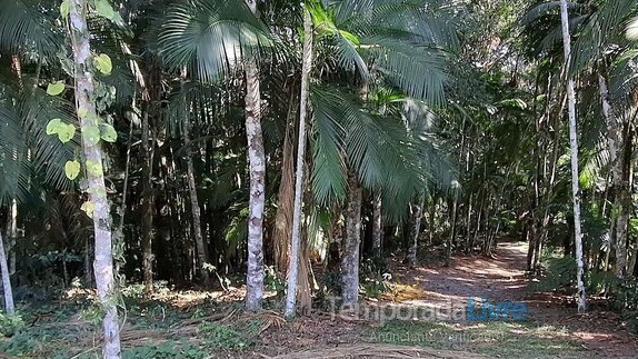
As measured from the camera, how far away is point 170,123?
731cm

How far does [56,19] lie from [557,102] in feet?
24.7

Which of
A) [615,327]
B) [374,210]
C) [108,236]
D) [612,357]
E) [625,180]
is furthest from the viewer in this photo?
[374,210]

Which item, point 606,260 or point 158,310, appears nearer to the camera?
point 158,310

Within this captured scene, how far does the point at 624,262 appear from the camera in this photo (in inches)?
318

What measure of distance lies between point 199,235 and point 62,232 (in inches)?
78.9

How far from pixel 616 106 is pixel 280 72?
5.09 metres

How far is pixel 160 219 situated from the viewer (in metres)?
11.0

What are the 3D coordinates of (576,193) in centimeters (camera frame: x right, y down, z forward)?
(382, 20, 740)

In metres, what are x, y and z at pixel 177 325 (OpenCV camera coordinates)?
(-1.60, 1.78, 6.72)

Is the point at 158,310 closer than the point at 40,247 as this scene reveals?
Yes

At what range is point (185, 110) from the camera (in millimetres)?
7053

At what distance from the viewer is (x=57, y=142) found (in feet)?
22.7

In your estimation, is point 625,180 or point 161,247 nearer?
point 625,180

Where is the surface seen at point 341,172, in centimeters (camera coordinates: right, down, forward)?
(33, -4, 638)

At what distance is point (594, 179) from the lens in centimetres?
909

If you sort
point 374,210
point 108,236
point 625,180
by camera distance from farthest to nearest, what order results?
point 374,210, point 625,180, point 108,236

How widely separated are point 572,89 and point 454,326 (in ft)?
12.7

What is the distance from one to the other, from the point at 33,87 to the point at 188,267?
5.16 m

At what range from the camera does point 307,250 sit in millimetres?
7236

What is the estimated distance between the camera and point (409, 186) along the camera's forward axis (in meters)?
6.55

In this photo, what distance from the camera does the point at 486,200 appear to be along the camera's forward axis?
17.6 metres

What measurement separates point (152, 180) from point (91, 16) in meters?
5.95
